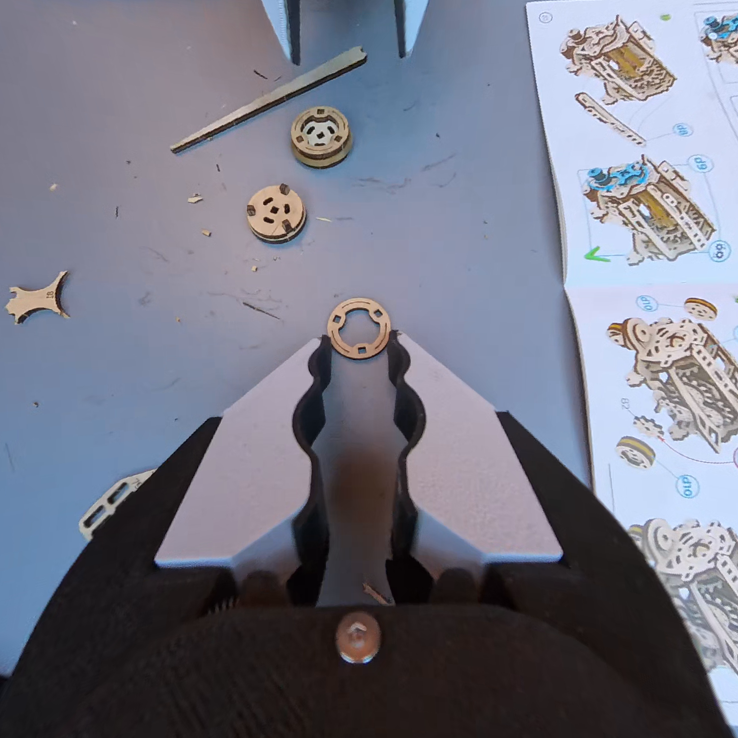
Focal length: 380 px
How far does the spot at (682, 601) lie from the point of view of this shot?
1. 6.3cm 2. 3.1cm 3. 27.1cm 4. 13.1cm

4. 13.1cm

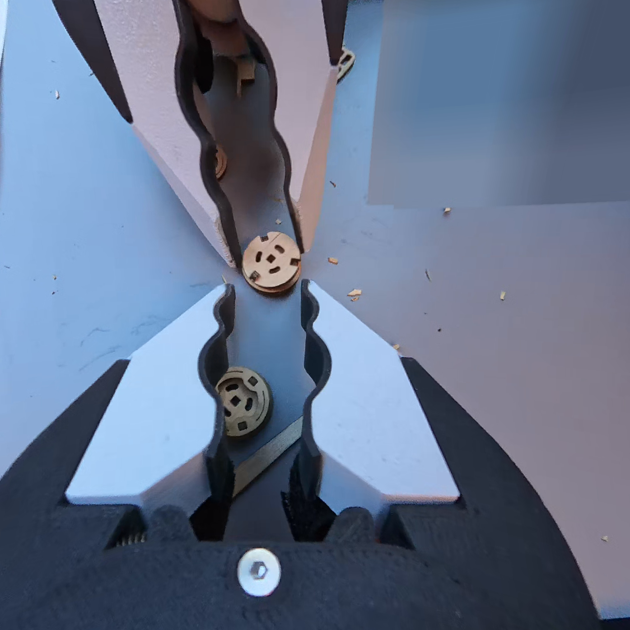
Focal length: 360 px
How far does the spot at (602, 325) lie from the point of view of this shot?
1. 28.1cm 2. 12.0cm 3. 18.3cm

3. 18.3cm

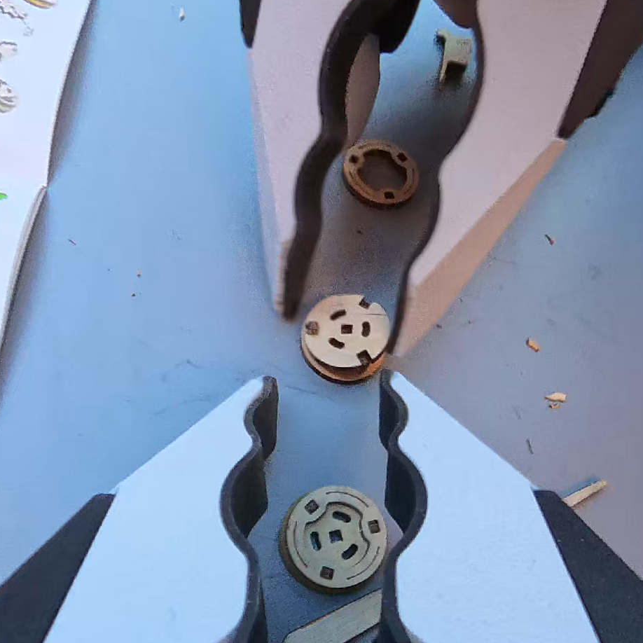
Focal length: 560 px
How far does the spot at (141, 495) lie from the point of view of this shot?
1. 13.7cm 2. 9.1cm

2. 9.1cm

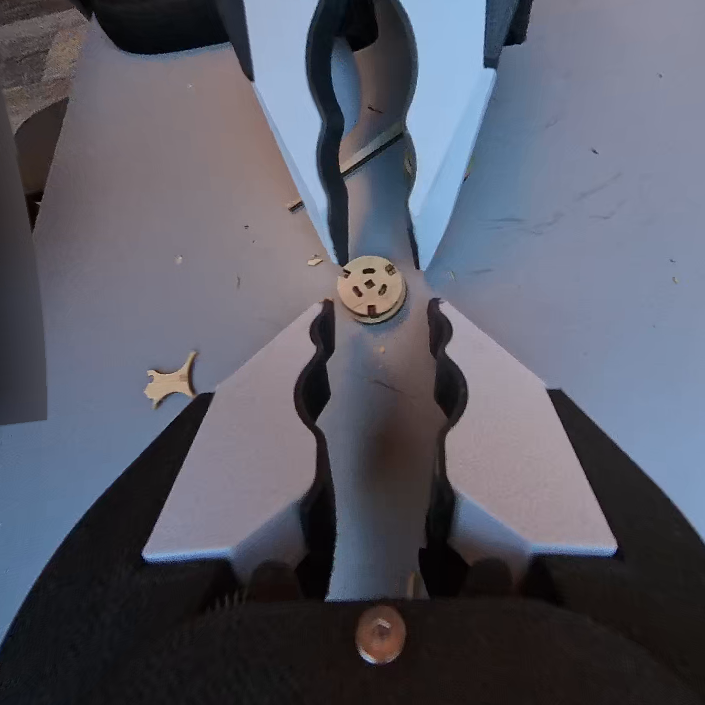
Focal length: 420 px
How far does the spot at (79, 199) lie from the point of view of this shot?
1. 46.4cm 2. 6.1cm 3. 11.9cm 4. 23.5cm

4. 23.5cm

